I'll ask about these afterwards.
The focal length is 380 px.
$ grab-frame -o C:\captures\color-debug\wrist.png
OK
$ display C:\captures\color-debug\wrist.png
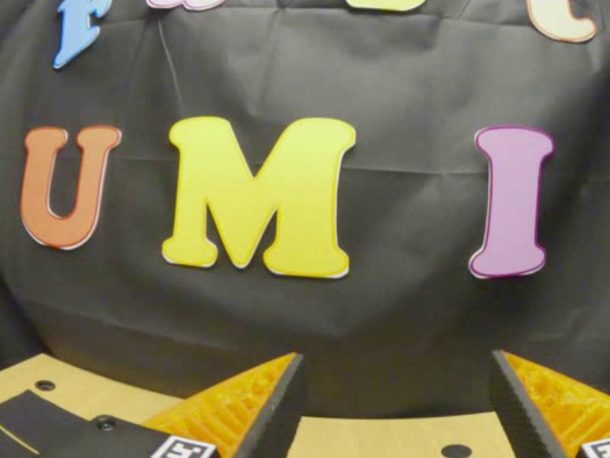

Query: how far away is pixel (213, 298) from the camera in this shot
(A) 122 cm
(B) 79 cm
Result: B
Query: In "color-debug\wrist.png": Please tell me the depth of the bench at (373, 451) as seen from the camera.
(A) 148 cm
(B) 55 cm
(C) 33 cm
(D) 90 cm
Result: B
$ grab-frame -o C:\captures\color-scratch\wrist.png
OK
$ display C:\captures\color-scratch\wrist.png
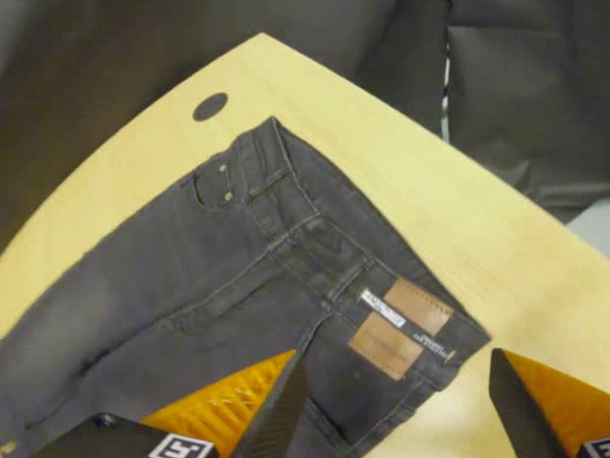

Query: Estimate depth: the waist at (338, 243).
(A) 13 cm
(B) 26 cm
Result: B
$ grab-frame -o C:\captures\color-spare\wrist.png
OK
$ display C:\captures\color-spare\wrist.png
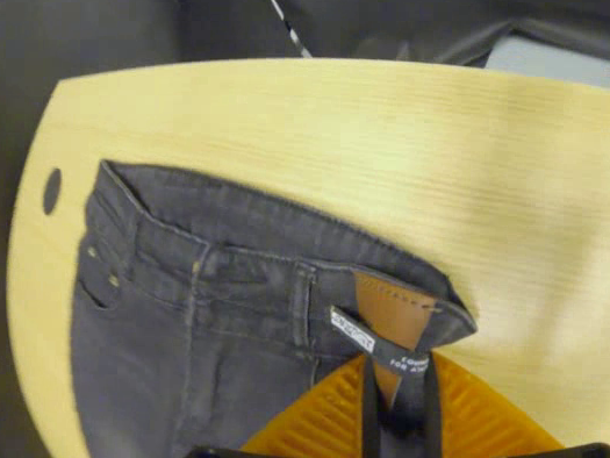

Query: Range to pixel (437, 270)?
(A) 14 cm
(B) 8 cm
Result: A
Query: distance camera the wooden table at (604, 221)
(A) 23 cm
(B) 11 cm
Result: B
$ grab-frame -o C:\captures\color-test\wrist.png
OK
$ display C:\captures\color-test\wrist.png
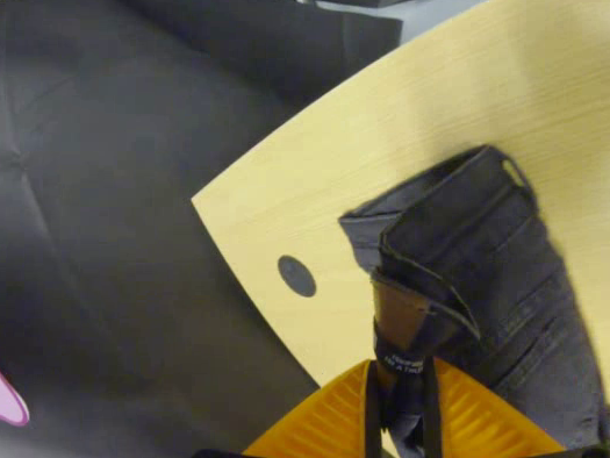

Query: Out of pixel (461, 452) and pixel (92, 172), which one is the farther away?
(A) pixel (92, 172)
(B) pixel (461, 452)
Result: A
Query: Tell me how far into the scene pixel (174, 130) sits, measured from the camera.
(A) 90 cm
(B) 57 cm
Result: B
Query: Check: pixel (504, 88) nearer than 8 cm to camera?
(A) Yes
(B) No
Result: B
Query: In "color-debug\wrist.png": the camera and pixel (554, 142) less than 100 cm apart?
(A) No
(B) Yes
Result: B
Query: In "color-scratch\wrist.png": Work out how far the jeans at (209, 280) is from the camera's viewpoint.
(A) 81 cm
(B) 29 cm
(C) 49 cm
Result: B
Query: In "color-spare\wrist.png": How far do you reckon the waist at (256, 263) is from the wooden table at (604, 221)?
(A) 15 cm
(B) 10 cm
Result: A
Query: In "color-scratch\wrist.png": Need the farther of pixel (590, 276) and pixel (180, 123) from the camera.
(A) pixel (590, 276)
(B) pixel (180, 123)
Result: B
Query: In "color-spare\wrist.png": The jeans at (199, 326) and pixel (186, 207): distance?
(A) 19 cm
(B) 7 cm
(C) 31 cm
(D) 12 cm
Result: B
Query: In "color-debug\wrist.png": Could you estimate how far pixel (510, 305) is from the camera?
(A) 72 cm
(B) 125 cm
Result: A
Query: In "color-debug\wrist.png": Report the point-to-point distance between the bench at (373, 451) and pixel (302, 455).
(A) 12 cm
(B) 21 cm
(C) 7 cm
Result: A
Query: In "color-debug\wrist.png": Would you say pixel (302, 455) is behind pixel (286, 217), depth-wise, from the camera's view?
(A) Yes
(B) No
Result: B
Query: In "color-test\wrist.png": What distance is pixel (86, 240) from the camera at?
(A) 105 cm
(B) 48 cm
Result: B
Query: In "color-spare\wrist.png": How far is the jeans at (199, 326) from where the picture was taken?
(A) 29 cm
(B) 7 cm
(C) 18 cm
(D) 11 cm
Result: C
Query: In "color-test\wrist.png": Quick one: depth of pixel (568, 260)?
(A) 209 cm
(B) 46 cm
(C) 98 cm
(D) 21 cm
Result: D
